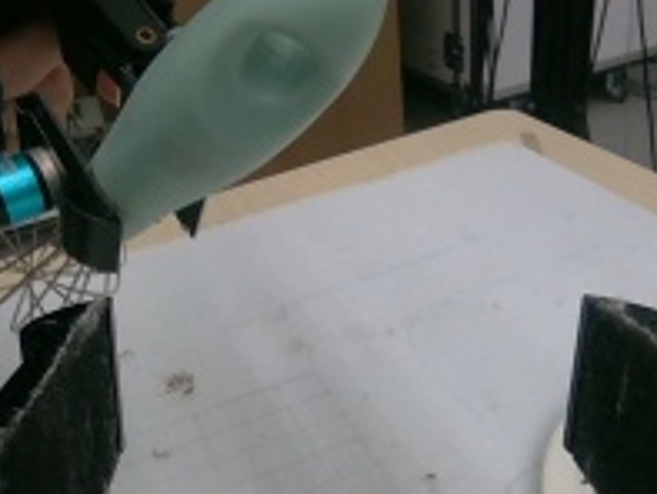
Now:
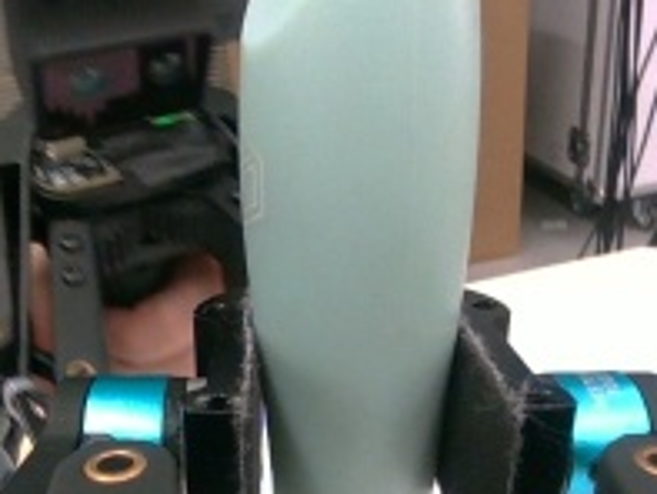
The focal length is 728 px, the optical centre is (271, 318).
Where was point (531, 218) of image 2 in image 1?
[416, 127]
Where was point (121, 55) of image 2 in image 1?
out of view
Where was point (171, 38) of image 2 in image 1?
out of view
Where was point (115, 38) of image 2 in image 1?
out of view
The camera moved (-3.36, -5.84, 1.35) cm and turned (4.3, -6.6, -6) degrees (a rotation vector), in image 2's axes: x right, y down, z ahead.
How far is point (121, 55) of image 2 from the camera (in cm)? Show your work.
Match in image 1: out of view, so can't triangulate
Depth by eye ≈ 16.7 cm
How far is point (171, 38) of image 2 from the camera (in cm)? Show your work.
Match in image 1: out of view, so can't triangulate
Depth by eye ≈ 16.8 cm
